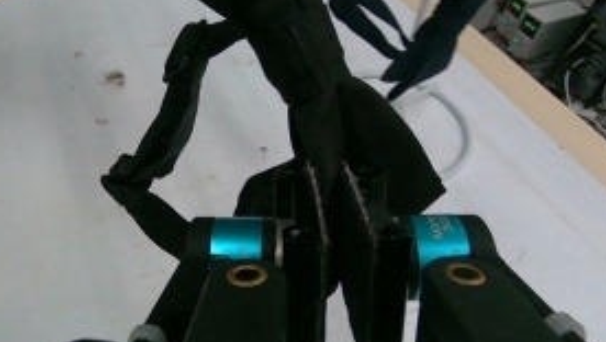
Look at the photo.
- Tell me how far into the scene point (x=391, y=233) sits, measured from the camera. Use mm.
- 81 millimetres
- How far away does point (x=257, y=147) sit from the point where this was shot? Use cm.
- 38.9 centimetres
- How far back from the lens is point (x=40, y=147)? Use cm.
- 36.4 centimetres
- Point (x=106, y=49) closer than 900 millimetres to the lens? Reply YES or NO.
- YES
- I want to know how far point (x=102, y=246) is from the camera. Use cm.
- 31.5 centimetres
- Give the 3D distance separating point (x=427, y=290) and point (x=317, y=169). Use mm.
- 38 millimetres
